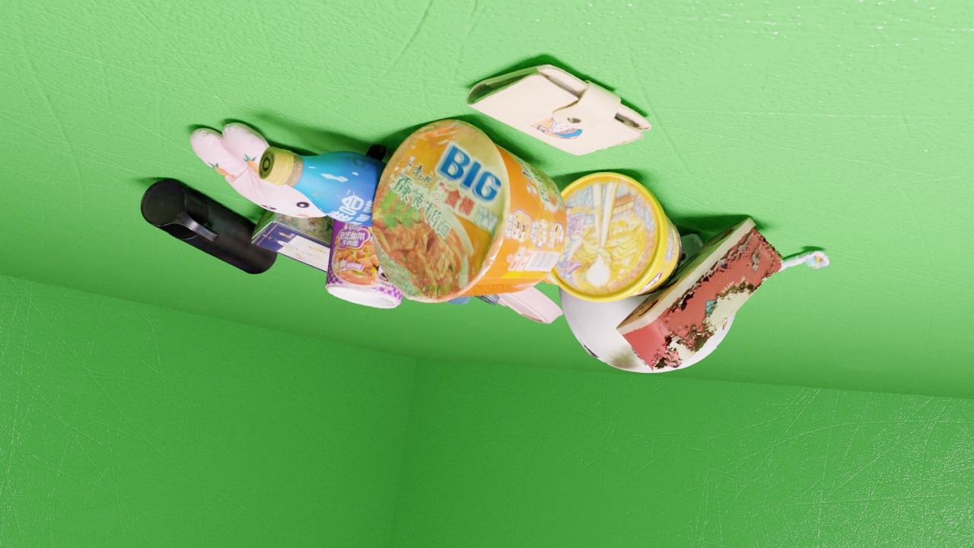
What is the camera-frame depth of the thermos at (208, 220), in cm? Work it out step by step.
Edges: (145, 191), (275, 261)
Physical span across the view: about 20.1 cm
Apparent span = sqrt((275 - 145)^2 + (261 - 191)^2) = 148 px
Focal length: about 700 px
Distance = focal length * physical span / apparent span = 700 * 20.1 / 148 = 95.1 cm
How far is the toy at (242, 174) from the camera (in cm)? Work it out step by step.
Edges: (208, 128), (308, 217)
Physical span across the view: about 13.5 cm
Apparent span = sqrt((308 - 208)^2 + (217 - 128)^2) = 134 px
Distance = focal length * physical span / apparent span = 700 * 13.5 / 134 = 70.5 cm
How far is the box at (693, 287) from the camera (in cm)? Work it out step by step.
Edges: (637, 356), (765, 238)
Physical span across the view: about 17.9 cm
Apparent span = sqrt((765 - 637)^2 + (356 - 238)^2) = 174 px
Distance = focal length * physical span / apparent span = 700 * 17.9 / 174 = 72.0 cm
